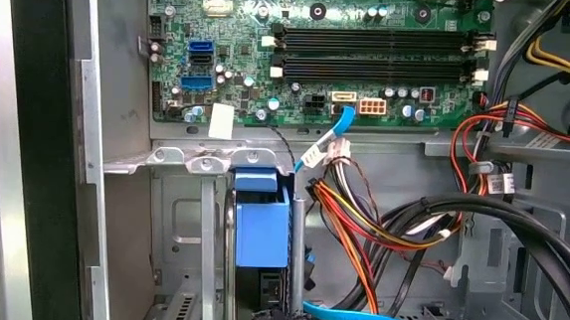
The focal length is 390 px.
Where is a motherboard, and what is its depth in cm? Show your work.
Position in the image: (287, 31)
Edge pixels: (148, 30), (489, 34)
Apparent size = √((489 − 148)² + (34 − 30)²) = 341 px
True size ≈ 23.8 cm
Depth = focal length × true size ÷ apparent size = 390 × 23.8 ÷ 341 = 27.2 cm
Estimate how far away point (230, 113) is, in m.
0.238
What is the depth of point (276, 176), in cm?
15.2
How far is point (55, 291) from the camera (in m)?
0.144
